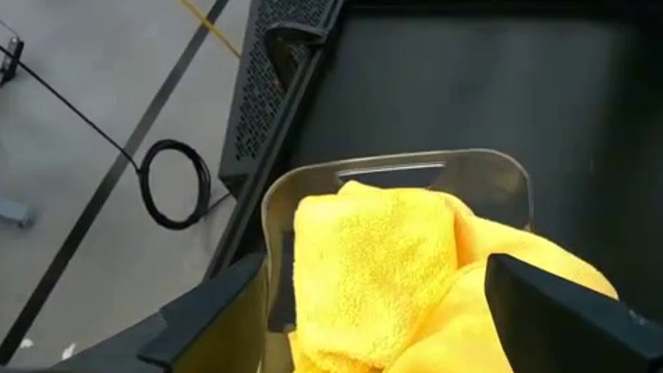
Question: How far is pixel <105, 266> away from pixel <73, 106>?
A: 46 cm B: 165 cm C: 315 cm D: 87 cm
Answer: D

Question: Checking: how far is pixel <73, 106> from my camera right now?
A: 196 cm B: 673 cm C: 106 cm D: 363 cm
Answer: A

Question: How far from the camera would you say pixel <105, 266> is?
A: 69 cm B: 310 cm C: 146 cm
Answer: C

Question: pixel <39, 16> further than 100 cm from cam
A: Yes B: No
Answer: A

